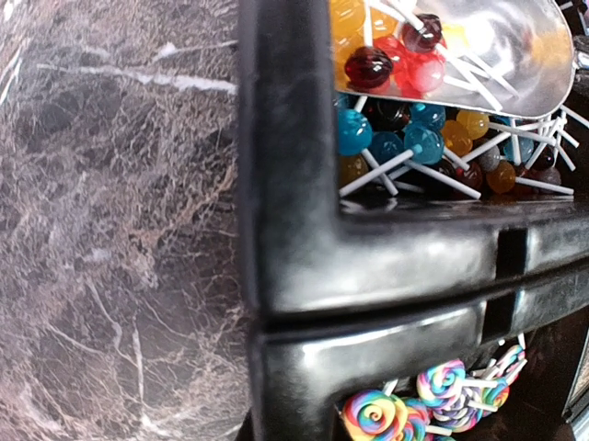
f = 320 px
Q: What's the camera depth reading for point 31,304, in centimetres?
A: 13.1
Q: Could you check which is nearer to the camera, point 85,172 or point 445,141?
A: point 445,141
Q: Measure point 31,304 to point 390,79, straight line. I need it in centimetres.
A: 20.1
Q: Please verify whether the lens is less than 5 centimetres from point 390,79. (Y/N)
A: N.
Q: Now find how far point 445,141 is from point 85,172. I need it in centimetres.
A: 15.4
